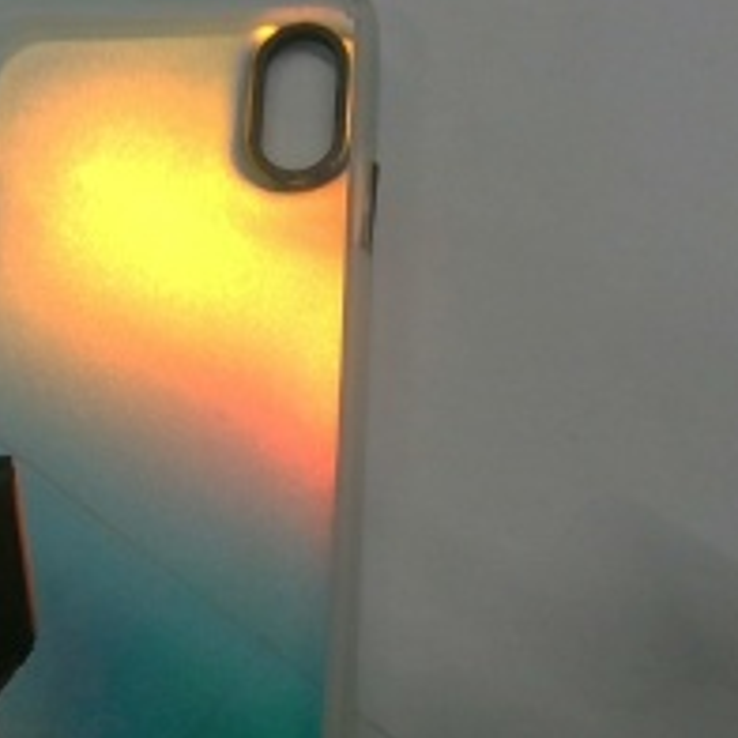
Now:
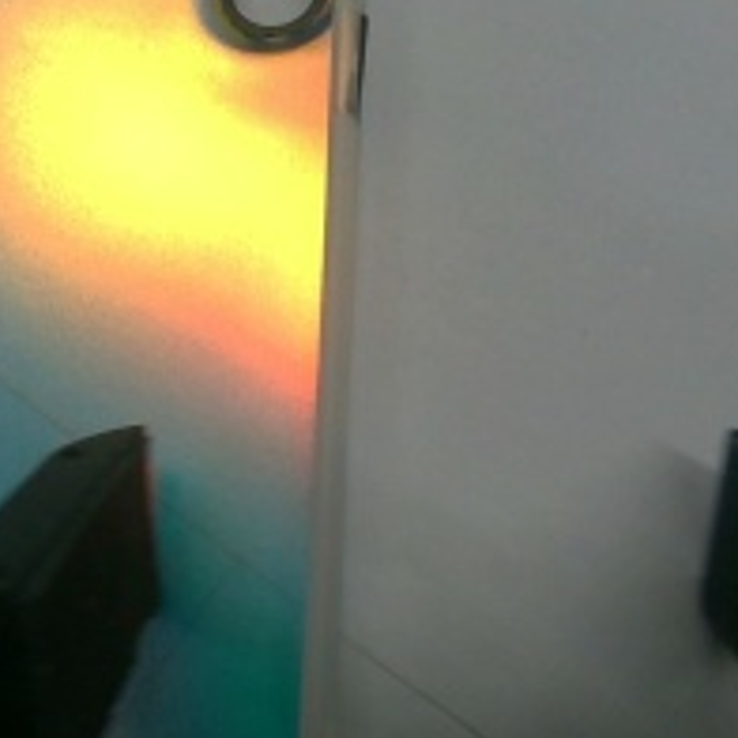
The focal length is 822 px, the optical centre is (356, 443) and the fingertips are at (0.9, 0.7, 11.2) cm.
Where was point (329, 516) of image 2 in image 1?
[346, 600]
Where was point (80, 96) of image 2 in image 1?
[127, 229]
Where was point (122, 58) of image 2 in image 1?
[165, 198]
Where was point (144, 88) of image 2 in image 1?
[183, 223]
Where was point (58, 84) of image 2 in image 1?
[109, 220]
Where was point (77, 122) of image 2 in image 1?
[123, 252]
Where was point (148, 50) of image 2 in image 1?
[188, 192]
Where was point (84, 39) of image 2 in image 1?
[132, 182]
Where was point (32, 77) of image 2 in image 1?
[86, 213]
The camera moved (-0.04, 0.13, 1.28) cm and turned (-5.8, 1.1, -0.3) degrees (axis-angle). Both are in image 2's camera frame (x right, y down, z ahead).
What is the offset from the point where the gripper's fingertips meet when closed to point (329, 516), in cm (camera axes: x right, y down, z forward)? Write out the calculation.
Same point in image 1: (346, 600)
Lens distortion: small
With the camera's turn undone = (346, 600) rotated by (5.8, -1.1, 0.3) degrees = (330, 515)
Disparity in x = 330 - 329 = 1 px, too small to triangulate
Estimated depth ~ 10.7 cm
Right of the camera = (x - centre x) * depth / focal length = (329 - 356) * 10.7 / 822 = -0.4 cm
Down from the camera = (y - centre y) * depth / focal length = (516 - 443) * 10.7 / 822 = 1.0 cm
From the fingertips = (right, down, depth) - fingertips = (-0.4, 1.0, 10.7) - (0.9, 0.7, 11.2) = (-1.3, 0.3, -0.5) cm
Would closing now pinch that exact spot? yes
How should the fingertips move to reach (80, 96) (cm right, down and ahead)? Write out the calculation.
Same point in image 1: (127, 229)
Lens distortion: small
With the camera's turn undone = (127, 229) rotated by (5.8, -1.1, 0.3) degrees = (103, 135)
Disparity in y = 135 - 96 = 39 px
Pixels from centre = 135 - 443 = -308 px
Depth = (focal length * move down - pixels from centre * move ahead) / disparity = (822 * 0.13 - (-308) * 1.28) / 39 = (106.86 - (-394.24)) / 39 = 501.1 / 39 = 12.8 cm
Right of the camera = (x - centre x) * depth / focal length = (80 - 356) * 12.8 / 822 = -4.3 cm
Down from the camera = (y - centre y) * depth / focal length = (96 - 443) * 12.8 / 822 = -5.4 cm
From the fingertips = (right, down, depth) - fingertips = (-4.3, -5.4, 12.8) - (0.9, 0.7, 11.2) = (-5.2, -6.1, 1.6) cm
Would closing now pinch that exact spot? no
